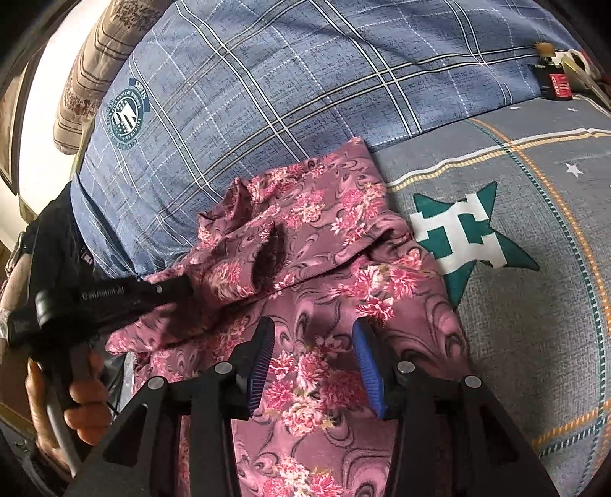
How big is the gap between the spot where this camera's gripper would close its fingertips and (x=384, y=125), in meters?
0.242

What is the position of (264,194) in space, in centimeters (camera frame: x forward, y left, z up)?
(29.3, 5.8, 8.4)

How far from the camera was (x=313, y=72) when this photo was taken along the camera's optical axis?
0.678 ft

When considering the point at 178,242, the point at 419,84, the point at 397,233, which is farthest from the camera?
the point at 178,242

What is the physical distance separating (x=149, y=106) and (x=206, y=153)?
0.528ft

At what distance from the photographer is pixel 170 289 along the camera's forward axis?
15.0 cm

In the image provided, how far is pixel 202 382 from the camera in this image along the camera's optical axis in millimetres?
64

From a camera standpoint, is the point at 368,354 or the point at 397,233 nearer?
the point at 368,354

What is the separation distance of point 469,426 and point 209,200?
38.4 cm

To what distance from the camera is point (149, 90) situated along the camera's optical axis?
0.244 meters

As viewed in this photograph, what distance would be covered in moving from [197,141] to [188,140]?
1.9 cm

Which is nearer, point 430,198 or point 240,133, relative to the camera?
point 430,198

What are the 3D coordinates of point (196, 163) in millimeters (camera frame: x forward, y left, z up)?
(302, 169, 145)

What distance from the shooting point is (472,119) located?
0.188 m

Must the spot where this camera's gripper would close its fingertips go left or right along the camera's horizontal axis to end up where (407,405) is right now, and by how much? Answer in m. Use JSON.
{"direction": "right", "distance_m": 0.027}

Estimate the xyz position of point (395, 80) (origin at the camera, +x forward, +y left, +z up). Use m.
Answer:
(0.194, -0.098, 0.202)

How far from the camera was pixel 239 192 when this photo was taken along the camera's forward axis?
300mm

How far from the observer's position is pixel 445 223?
136mm

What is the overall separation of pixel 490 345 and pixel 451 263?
53 millimetres

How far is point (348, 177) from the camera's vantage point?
208 millimetres

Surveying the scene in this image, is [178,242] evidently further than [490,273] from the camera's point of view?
Yes

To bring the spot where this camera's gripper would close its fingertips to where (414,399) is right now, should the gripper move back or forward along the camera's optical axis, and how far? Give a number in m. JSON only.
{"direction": "back", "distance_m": 0.074}

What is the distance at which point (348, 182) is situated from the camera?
0.669ft

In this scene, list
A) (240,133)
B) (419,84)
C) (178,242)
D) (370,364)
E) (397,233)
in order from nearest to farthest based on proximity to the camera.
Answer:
1. (370,364)
2. (397,233)
3. (419,84)
4. (240,133)
5. (178,242)

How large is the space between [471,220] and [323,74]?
222 mm

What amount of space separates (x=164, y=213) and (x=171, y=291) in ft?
0.958

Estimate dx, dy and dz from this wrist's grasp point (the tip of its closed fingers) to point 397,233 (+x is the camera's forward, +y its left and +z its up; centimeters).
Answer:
(0.5, -5.2, 5.2)
